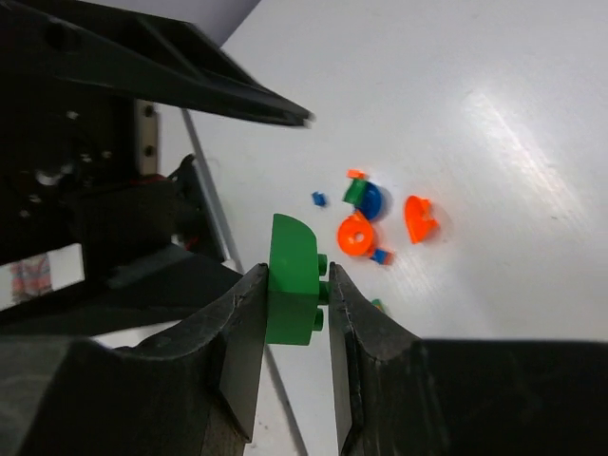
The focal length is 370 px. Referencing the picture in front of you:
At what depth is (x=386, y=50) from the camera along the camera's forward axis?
466 millimetres

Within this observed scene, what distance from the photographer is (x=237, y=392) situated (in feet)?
0.28

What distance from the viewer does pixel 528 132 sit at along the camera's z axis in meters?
0.36

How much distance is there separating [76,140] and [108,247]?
53 millimetres

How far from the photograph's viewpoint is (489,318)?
36.7cm

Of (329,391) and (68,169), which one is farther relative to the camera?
(329,391)

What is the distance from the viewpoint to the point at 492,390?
0.100ft

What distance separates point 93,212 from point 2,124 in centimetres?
4.8

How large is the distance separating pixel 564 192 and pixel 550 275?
78 mm

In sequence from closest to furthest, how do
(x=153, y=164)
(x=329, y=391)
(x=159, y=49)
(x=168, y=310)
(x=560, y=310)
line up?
1. (x=159, y=49)
2. (x=168, y=310)
3. (x=153, y=164)
4. (x=560, y=310)
5. (x=329, y=391)

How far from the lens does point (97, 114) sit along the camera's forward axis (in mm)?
160

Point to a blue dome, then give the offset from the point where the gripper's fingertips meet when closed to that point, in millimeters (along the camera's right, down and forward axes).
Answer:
[370, 199], offset (75, -49, 288)

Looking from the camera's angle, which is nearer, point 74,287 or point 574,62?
point 74,287

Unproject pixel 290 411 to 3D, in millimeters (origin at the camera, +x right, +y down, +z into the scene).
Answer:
(-28, 245, 491)

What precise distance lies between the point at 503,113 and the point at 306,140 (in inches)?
9.86

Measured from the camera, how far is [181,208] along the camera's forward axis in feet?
1.98

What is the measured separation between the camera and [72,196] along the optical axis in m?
0.16

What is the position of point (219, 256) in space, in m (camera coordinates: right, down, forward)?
(-0.144, 0.048, 0.587)
